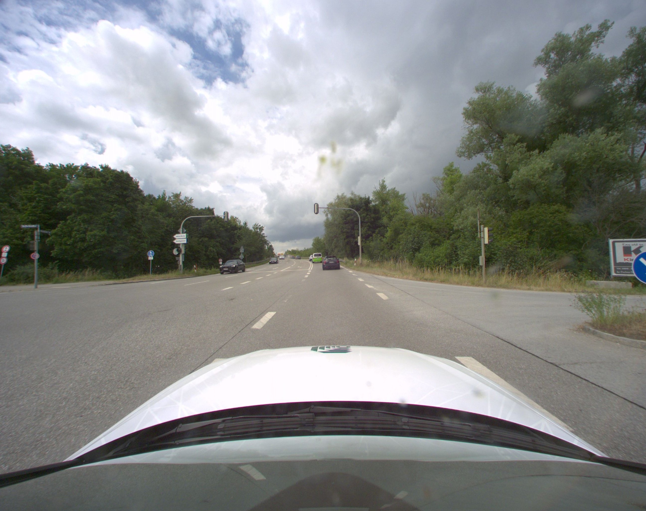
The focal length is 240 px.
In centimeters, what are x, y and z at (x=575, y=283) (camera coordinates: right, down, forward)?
(1304, 151, 1270)

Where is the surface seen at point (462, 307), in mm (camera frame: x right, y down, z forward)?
(3817, 1493, 6855)

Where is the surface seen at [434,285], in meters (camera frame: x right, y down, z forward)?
(5.36, 1.55, 12.09)

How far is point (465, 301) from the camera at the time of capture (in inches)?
309

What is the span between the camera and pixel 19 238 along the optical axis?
23.1 metres

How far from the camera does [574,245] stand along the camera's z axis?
1403 cm

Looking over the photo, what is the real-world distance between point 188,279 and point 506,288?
75.6 feet

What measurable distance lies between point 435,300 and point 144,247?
28594 millimetres

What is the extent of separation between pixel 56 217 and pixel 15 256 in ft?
16.1

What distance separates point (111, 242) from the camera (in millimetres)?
23507

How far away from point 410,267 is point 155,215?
113ft

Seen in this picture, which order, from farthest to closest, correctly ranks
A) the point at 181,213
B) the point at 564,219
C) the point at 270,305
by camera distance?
the point at 181,213
the point at 564,219
the point at 270,305

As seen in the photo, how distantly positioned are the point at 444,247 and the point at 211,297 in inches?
620

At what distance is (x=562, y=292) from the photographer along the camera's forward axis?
34.1 feet

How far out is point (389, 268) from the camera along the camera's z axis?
2036 cm

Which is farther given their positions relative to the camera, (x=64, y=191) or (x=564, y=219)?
(x=64, y=191)

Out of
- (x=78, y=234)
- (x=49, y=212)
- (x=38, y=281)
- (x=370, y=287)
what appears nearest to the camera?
(x=370, y=287)

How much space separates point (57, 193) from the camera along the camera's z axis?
26.1 m

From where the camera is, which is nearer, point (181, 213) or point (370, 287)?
point (370, 287)

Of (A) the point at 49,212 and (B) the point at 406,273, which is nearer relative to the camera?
(B) the point at 406,273

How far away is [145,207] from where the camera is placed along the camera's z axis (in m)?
33.1

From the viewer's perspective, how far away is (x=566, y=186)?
53.4 ft

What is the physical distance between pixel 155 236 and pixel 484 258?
1567 inches
